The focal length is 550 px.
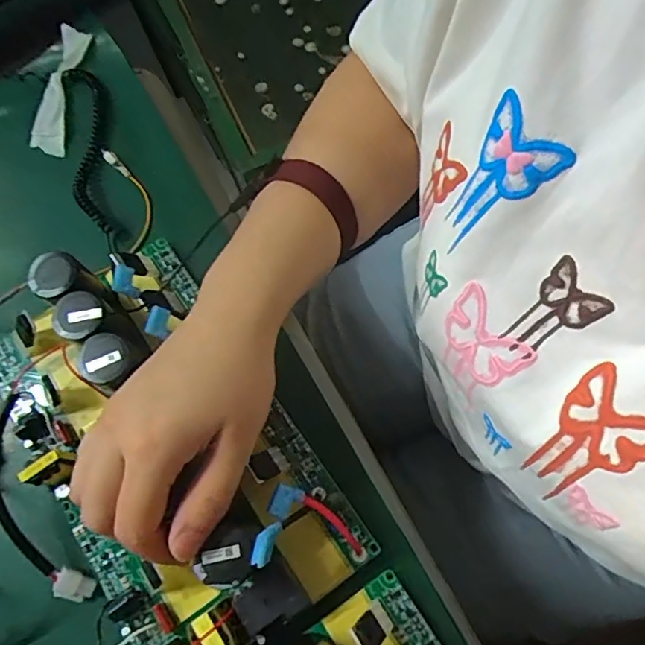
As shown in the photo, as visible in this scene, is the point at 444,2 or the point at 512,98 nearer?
the point at 512,98

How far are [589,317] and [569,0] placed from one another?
0.12 meters

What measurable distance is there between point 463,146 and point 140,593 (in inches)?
11.30

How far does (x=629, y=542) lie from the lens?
0.726ft

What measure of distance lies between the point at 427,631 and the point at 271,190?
0.26 m

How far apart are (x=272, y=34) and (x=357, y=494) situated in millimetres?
635

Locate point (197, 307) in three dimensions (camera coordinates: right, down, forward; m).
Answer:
(-0.067, -0.008, 0.294)

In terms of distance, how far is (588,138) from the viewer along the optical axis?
20.6 centimetres

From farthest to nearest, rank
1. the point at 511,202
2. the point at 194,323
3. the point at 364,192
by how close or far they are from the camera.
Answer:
the point at 364,192
the point at 194,323
the point at 511,202

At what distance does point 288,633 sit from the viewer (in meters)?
0.30

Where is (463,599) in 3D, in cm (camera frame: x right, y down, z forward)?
(10.7, 21.0, 41.4)

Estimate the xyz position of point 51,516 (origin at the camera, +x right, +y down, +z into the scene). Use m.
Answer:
(-0.158, 0.113, 0.320)

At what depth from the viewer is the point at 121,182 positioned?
38.4 centimetres

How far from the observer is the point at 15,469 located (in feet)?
1.08

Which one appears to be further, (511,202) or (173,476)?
(173,476)

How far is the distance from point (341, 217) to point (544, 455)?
18.1cm

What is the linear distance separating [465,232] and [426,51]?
104 mm

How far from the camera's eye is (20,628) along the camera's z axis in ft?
1.00

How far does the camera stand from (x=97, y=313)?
304 mm

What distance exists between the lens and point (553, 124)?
0.690 feet

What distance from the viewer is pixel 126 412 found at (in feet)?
0.84

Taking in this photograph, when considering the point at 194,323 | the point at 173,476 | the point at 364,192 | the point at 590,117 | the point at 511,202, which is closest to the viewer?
the point at 590,117
